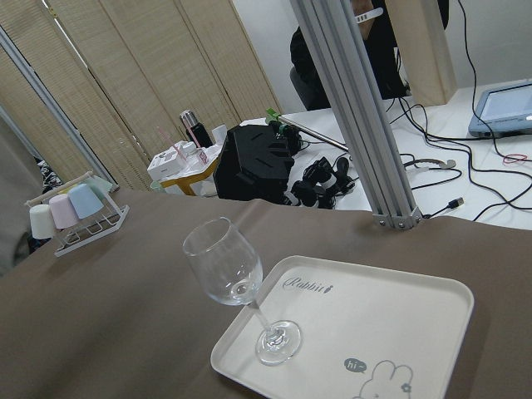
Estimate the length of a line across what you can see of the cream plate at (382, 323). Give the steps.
Physical size ≈ 31.1 cm
Opposite edges: (234, 320), (459, 353)
Size in the image = sqrt((459 - 234)^2 + (353 - 320)^2) = 227 px
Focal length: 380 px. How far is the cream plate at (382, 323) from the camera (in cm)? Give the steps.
Depth = focal length * physical size / size in the image = 380 * 31.1 / 227 = 52.1 cm
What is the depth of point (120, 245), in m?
1.038
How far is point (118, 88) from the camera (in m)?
1.908
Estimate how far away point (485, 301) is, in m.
0.441
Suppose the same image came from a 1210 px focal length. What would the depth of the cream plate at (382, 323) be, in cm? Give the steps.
Depth = focal length * physical size / size in the image = 1210 * 31.1 / 227 = 165.8 cm
